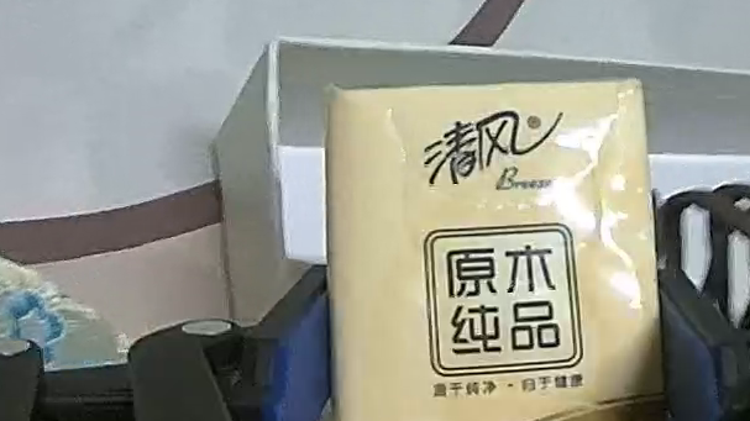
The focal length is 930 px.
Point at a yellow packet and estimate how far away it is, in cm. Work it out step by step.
Position in the image: (488, 217)
Edge pixels: (334, 316), (658, 291)
Apparent size = √((658 − 334)² + (316 − 291)²) = 325 px
Actual size ≈ 4.6 cm
Distance from the camera = focal length × actual size ÷ apparent size = 930 × 4.6 ÷ 325 = 13.2 cm
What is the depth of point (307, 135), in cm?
22.9
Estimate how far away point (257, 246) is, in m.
0.190
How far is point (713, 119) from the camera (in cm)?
30.0
